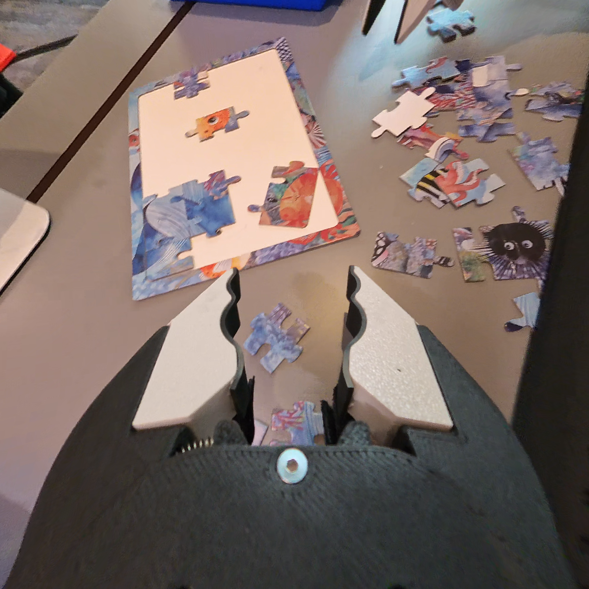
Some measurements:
<question>Estimate how far from the lens the rounded pale board at pixel (19, 229) is. (Unit: millimetres)</question>
<answer>276</answer>
<question>Tell me the distance between the camera and the surface at (418, 295). (Unit: millimetres)</question>
<answer>192</answer>
<question>what depth is the surface at (280, 334) at
(Unit: millimetres)</question>
<answer>199</answer>
<question>Any idea how far the surface at (13, 69) is from the rounded pale board at pixel (19, 229), in millimetres?</question>
<answer>3048</answer>
<question>Is the camera more than 100 millimetres away from the surface at (388, 151)?</question>
<answer>Yes</answer>
<question>Depth reading at the surface at (13, 69), in millimetres?</question>
<answer>1945</answer>
<question>If you measured straight from the surface at (583, 173) to the surface at (388, 151) with a ruler, what would you get, in millimetres?</question>
<answer>147</answer>
<question>From the camera, how far is the surface at (289, 374), in millimetres?</question>
<answer>189</answer>
